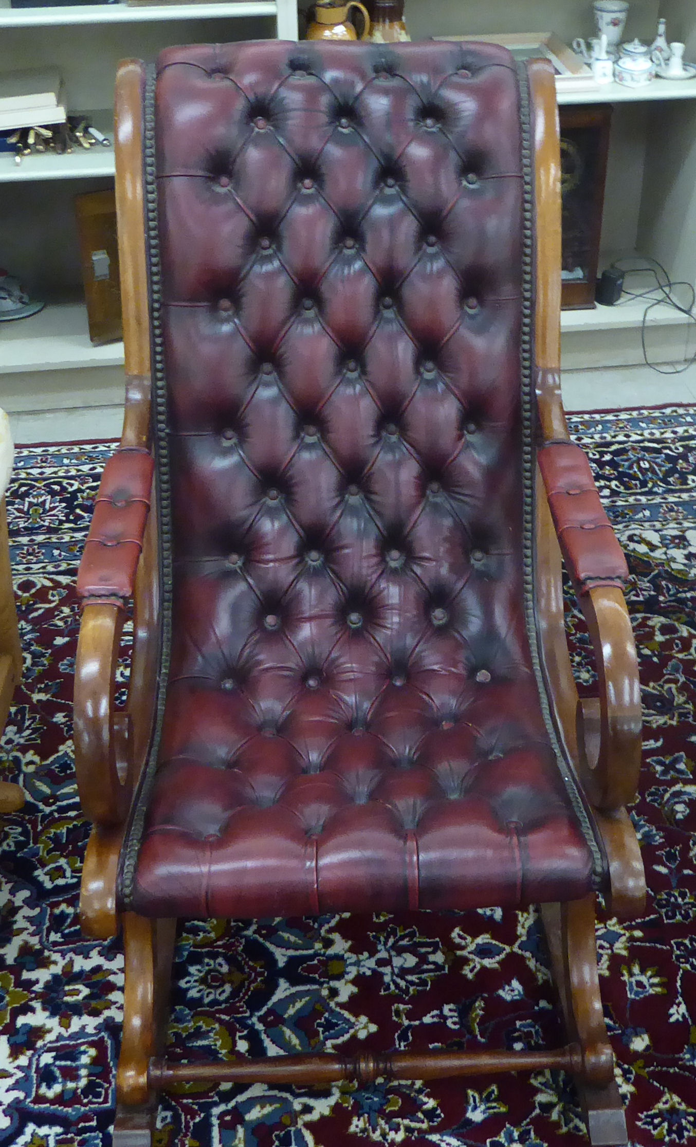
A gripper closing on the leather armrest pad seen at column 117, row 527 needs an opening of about 0.2 ft.
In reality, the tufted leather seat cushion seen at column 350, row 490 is 1.4 ft wide.
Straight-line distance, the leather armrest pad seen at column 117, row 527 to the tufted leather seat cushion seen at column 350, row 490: 1.2 ft.
